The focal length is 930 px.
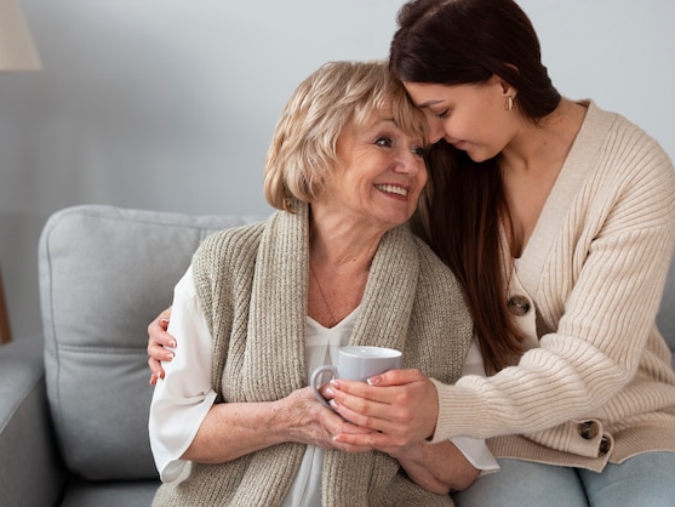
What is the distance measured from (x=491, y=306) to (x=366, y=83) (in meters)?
0.47

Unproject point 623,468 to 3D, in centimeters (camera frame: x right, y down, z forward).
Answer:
(52, 39, 168)

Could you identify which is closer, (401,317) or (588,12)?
(401,317)

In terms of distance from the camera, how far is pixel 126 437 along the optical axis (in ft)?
6.69

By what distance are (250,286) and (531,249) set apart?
53 cm

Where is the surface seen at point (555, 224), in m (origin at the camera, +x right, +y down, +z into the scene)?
(0.40, -0.05, 1.72)

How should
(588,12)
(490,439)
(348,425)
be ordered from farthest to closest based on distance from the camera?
(588,12) > (490,439) > (348,425)

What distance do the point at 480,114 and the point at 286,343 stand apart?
523mm

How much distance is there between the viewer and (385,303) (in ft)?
5.40

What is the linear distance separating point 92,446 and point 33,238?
2.58 feet

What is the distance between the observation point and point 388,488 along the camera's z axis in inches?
66.1

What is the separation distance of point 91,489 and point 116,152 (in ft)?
2.95

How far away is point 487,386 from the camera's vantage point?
1552 mm

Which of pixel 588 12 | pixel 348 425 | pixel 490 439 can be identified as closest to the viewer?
pixel 348 425

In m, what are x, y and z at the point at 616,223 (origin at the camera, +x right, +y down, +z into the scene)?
(0.50, -0.05, 1.66)

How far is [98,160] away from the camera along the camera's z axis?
8.20 feet

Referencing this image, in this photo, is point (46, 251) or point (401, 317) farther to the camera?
point (46, 251)

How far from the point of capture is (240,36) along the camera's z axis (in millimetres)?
2400

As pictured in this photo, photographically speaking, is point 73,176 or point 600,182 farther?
point 73,176

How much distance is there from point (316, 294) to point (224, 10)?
1019 millimetres

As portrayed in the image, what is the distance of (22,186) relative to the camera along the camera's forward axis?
2.54 metres

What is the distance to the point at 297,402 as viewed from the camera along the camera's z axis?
1535 mm

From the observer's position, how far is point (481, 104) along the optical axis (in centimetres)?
162
